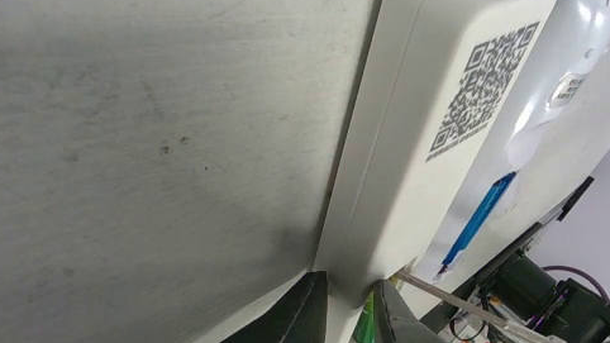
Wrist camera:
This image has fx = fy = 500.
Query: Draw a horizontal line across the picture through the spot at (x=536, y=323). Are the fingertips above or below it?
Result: Above.
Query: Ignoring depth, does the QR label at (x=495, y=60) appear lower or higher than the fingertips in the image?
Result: Higher.
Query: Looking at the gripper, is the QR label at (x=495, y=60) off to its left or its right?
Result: Right.
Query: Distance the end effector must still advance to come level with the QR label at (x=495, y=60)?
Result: ~0.010 meters.
